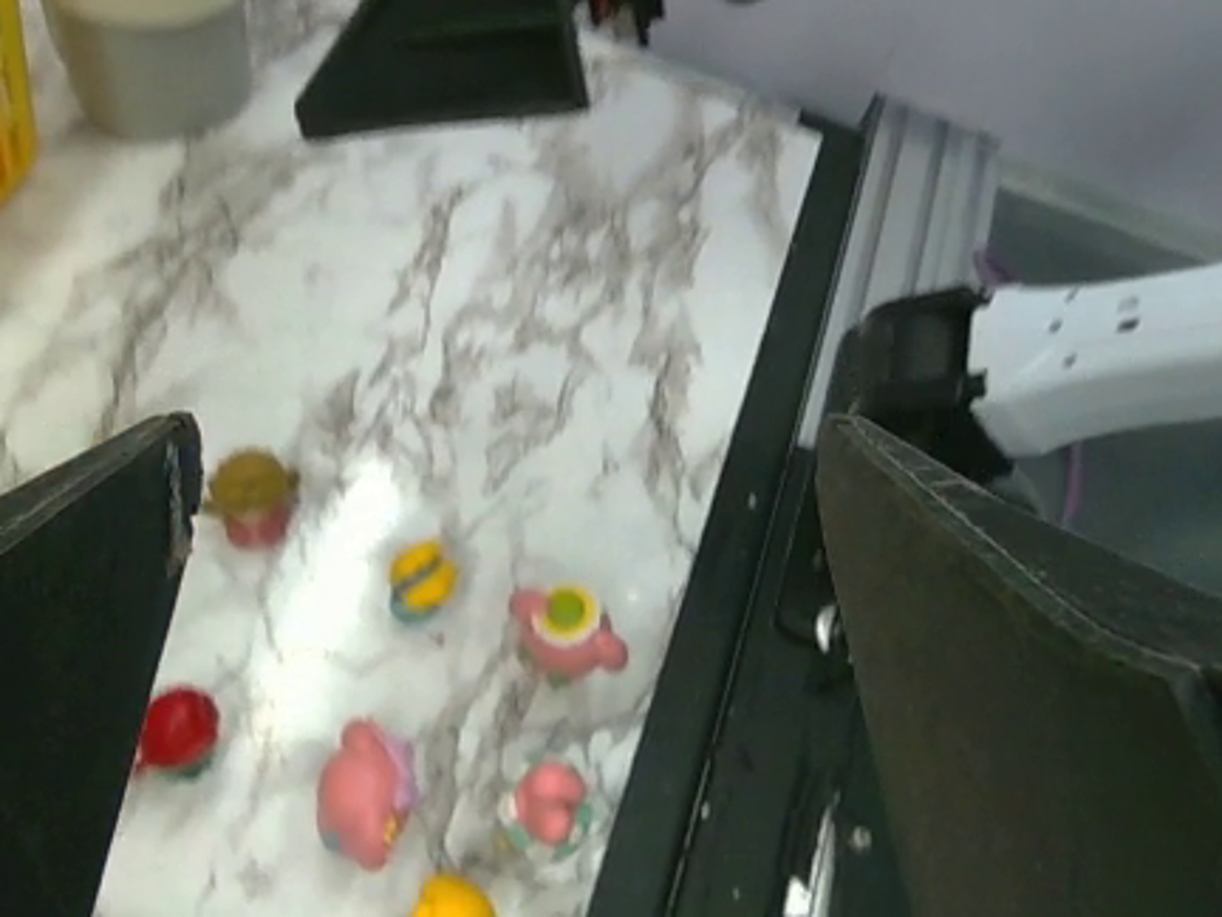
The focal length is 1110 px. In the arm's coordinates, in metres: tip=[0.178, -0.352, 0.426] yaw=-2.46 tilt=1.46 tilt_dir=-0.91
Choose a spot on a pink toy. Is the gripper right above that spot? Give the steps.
Pink toy: at (369, 776)
Where the gripper would land: (390, 833)
Offset right in the image ≈ -0.010 m
Offset up in the image ≈ 0.021 m
Image right, in the arm's axes = (cos(yaw), sin(yaw)) = (cos(-2.46), sin(-2.46)) = (-0.777, -0.630)
Image up, in the arm's axes = (-sin(yaw), cos(yaw)) = (0.630, -0.777)
Move = offset right × image right + offset up × image up = -0.010 × (-0.777, -0.630) + 0.021 × (0.630, -0.777) = (0.021, -0.010) m
Goal = tip + move = (0.178, -0.352) + (0.021, -0.010) = (0.199, -0.362) m
Distance to move = √(0.021² + (-0.010)²) = 0.023 m
Lined up (within 0.02 m)? 0.023 ≥ 0.02, so no
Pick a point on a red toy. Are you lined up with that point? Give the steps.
Red toy: at (182, 725)
Where the gripper would land: (390, 833)
Offset right in the image ≈ -0.089 m
Offset up in the image ≈ 0.039 m
Image right, in the arm's axes = (cos(yaw), sin(yaw)) = (cos(-2.46), sin(-2.46)) = (-0.777, -0.630)
Image up, in the arm's axes = (-sin(yaw), cos(yaw)) = (0.630, -0.777)
Move = offset right × image right + offset up × image up = -0.089 × (-0.777, -0.630) + 0.039 × (0.630, -0.777) = (0.094, 0.026) m
Goal = tip + move = (0.178, -0.352) + (0.094, 0.026) = (0.272, -0.326) m
Distance to move = √(0.094² + 0.026²) = 0.098 m
Lined up (within 0.02 m)? 0.098 ≥ 0.02, so no
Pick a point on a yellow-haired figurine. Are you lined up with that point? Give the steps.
Yellow-haired figurine: at (425, 573)
Where the gripper would land: (390, 833)
Offset right in the image ≈ 0.008 m
Offset up in the image ≈ 0.111 m
Image right, in the arm's axes = (cos(yaw), sin(yaw)) = (cos(-2.46), sin(-2.46)) = (-0.777, -0.630)
Image up, in the arm's axes = (-sin(yaw), cos(yaw)) = (0.630, -0.777)
Move = offset right × image right + offset up × image up = 0.008 × (-0.777, -0.630) + 0.111 × (0.630, -0.777) = (0.064, -0.091) m
Goal = tip + move = (0.178, -0.352) + (0.064, -0.091) = (0.242, -0.443) m
Distance to move = √(0.064² + (-0.091)²) = 0.111 m
Lined up (within 0.02 m)? 0.111 ≥ 0.02, so no
